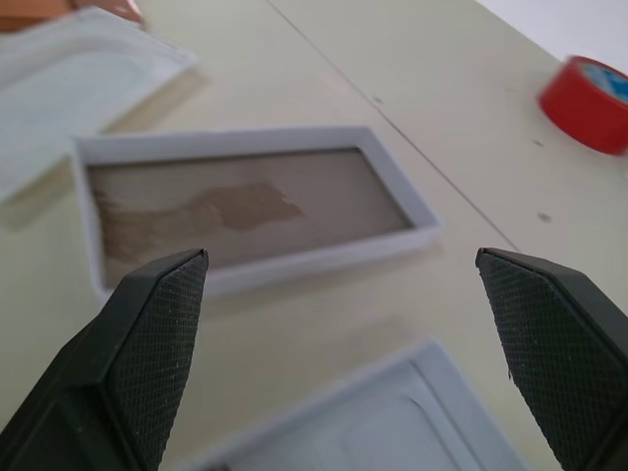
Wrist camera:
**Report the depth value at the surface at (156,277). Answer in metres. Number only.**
0.07

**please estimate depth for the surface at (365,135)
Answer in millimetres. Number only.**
291

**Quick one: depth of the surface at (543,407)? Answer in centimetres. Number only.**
7

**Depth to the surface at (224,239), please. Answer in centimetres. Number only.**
20

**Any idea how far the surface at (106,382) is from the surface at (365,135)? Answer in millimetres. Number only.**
263

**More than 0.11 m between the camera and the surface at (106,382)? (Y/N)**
N

